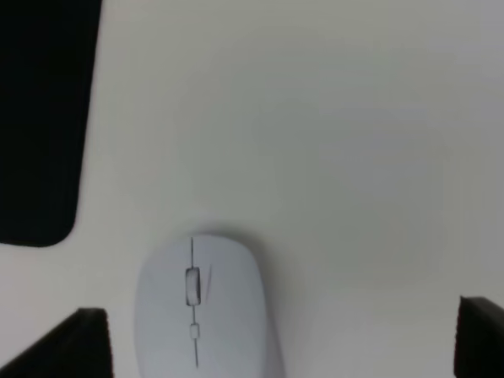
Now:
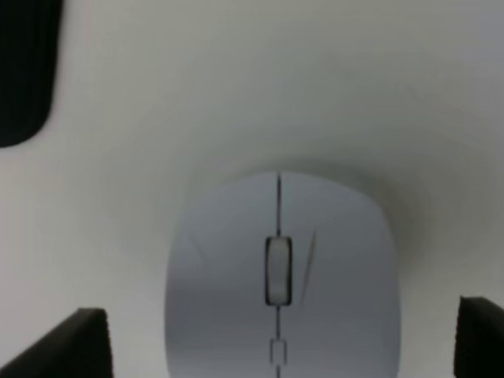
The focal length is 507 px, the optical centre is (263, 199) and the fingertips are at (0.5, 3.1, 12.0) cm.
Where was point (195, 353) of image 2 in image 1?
[149, 341]
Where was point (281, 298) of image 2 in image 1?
[195, 301]
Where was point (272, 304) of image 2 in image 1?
[190, 305]
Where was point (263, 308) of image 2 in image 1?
[185, 307]
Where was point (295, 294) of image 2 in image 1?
[202, 298]
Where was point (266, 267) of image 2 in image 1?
[186, 285]
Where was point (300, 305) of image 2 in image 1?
[205, 303]
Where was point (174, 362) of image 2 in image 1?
[138, 349]
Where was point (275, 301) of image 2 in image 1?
[192, 303]
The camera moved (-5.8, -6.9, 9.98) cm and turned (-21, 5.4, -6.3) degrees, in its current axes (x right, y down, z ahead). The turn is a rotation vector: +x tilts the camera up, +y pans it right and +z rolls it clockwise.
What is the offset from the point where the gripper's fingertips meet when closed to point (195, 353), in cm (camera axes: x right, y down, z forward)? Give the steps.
Match in image 1: (149, 341)
Lens distortion: small
With the camera's turn undone = (149, 341) rotated by (21, -5.4, 6.3) degrees = (97, 137)
Disparity in y = 137 - 353 = -216 px
Pixels from centre = 137 - 199 = -62 px
Depth = (focal length * move down - pixels from centre * move ahead) / disparity = (507 * (-6.9) - (-62) * 9.98) / (-216) = (-3498.3 - (-618.76)) / (-216) = -2879.54 / (-216) = 13.3 cm
Right of the camera = (x - centre x) * depth / focal length = (195 - 263) * 13.3 / 507 = -1.8 cm
Down from the camera = (y - centre y) * depth / focal length = (353 - 199) * 13.3 / 507 = 4.0 cm
From the fingertips = (right, down, depth) - fingertips = (-1.8, 4.0, 13.3) - (0.5, 3.1, 12.0) = (-2.3, 0.9, 1.3) cm
Between the fingers? maybe
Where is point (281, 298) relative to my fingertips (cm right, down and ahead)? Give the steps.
Match in image 1: (195, 301)
Lens distortion: small
With the camera's turn undone = (195, 301) rotated by (21, -5.4, 6.3) degrees = (145, 102)
Disparity in y = 102 - 298 = -196 px
Pixels from centre = 102 - 199 = -97 px
Depth = (focal length * move down - pixels from centre * move ahead) / disparity = (507 * (-6.9) - (-97) * 9.98) / (-196) = (-3498.3 - (-968.06)) / (-196) = -2530.24 / (-196) = 12.9 cm
Right of the camera = (x - centre x) * depth / focal length = (281 - 263) * 12.9 / 507 = 0.5 cm
Down from the camera = (y - centre y) * depth / focal length = (298 - 199) * 12.9 / 507 = 2.5 cm
From the fingertips = (right, down, depth) - fingertips = (0.5, 2.5, 12.9) - (0.5, 3.1, 12.0) = (0.0, -0.6, 0.9) cm
Between the fingers? maybe
